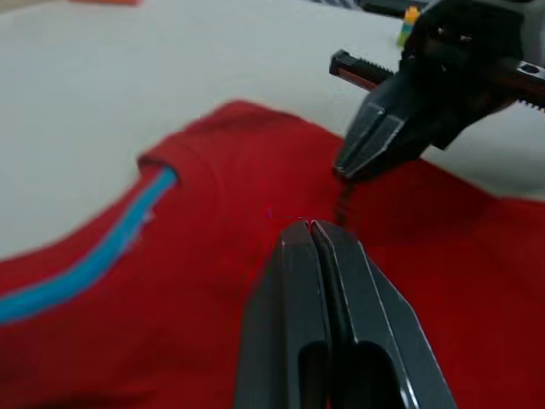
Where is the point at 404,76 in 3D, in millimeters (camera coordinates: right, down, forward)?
(62, -60, 165)

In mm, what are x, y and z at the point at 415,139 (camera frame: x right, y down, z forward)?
(61, -28, 150)

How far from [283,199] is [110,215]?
0.282 feet

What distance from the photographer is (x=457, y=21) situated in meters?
0.154

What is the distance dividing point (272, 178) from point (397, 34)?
1.333 feet

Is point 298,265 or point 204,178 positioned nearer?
point 298,265

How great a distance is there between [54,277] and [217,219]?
0.239 ft

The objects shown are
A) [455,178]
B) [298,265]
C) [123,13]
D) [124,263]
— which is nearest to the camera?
[298,265]

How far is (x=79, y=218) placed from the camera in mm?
162

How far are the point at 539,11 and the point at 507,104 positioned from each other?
1.50 inches

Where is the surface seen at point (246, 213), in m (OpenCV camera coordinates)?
(-0.013, 0.005, 0.181)

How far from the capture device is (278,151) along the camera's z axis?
8.92 inches

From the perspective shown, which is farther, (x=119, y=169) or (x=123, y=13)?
(x=123, y=13)

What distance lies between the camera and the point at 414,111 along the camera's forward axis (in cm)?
14.8

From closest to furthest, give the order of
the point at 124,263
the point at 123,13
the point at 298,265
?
the point at 298,265 < the point at 124,263 < the point at 123,13

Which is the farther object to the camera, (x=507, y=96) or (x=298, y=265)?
(x=507, y=96)

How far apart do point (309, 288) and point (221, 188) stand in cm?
13.3

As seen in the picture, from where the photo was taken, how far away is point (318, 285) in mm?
67

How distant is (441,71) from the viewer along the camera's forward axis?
0.164 meters

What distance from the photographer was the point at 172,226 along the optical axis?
0.168 m

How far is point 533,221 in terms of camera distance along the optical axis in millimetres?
188

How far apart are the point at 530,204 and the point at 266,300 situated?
0.648 ft

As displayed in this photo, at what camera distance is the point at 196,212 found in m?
0.176
